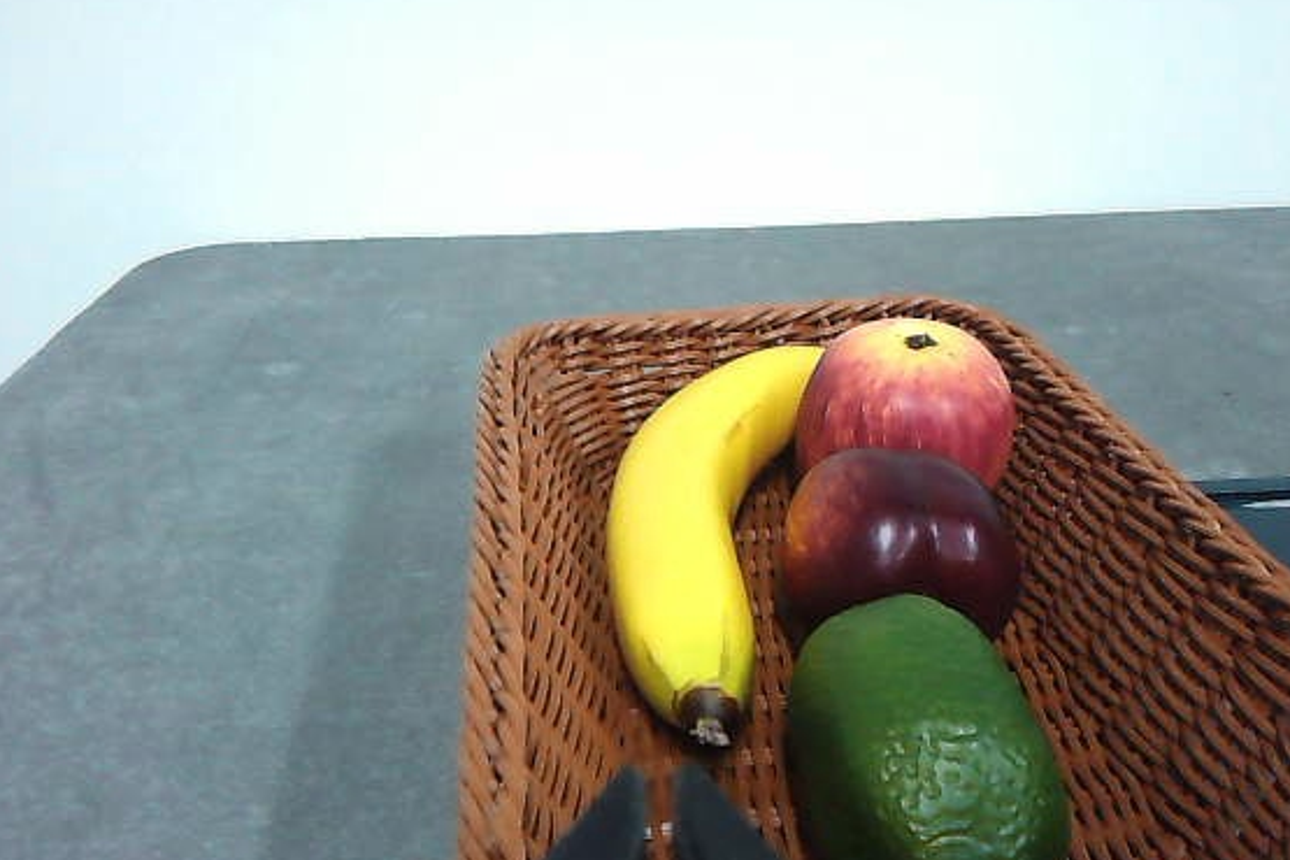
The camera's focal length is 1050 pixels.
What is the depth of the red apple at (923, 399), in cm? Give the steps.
Real size ≈ 6.6 cm
Edges: (806, 388), (1014, 409)
Apparent size = √((1014 - 806)² + (409 - 388)²) = 209 px
Depth = focal length · real size / apparent size = 1050 · 6.6 / 209 = 33.2 cm
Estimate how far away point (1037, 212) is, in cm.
75.5
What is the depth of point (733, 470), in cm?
34.6
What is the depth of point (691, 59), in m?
0.675
